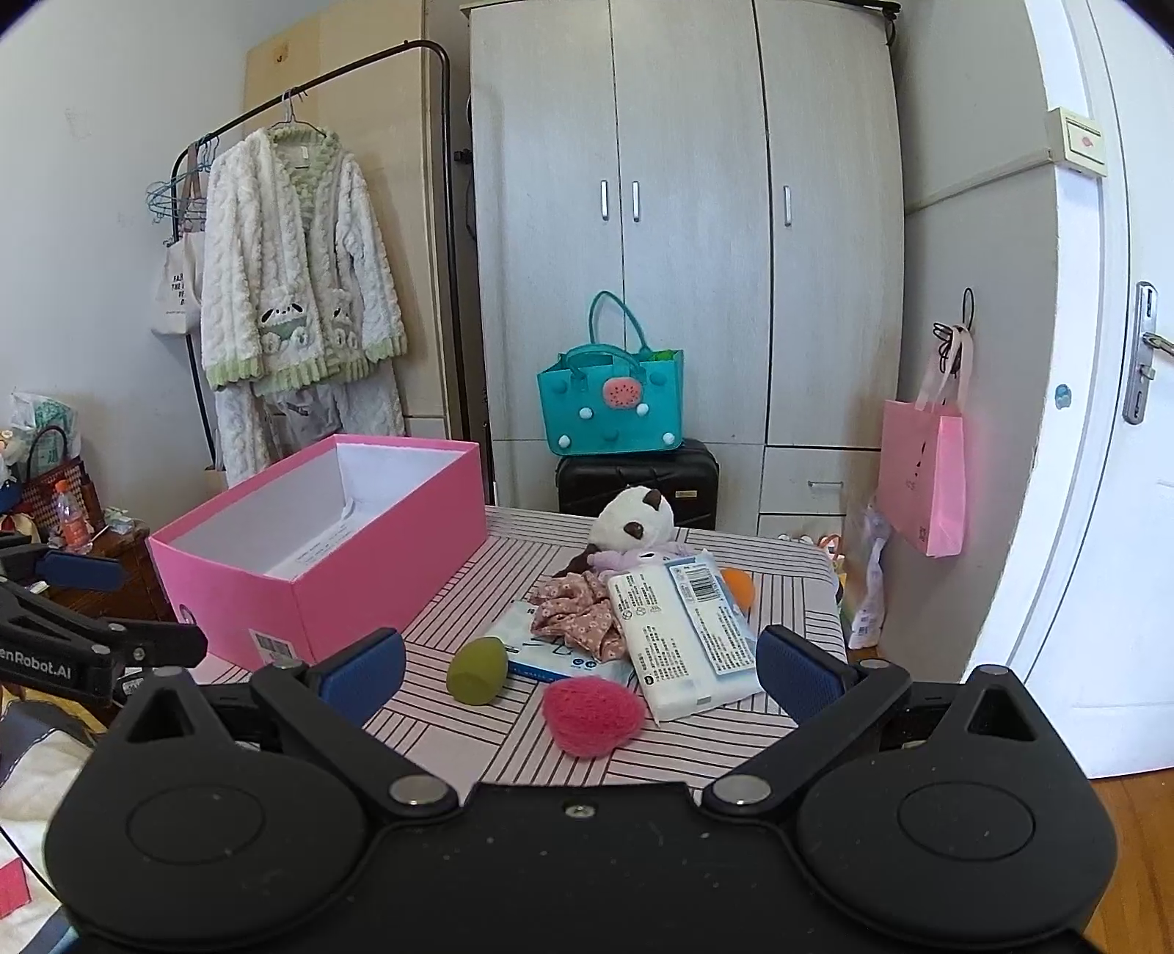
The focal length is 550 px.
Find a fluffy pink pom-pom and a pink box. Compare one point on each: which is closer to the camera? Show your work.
Fluffy pink pom-pom: at (593, 717), depth ≈ 31.5 cm
Pink box: at (373, 534), depth ≈ 39.5 cm
Compare the depths: 31.5 < 39.5
Answer: fluffy pink pom-pom
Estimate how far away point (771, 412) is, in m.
1.27
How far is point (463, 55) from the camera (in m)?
1.11
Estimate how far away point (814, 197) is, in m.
1.03
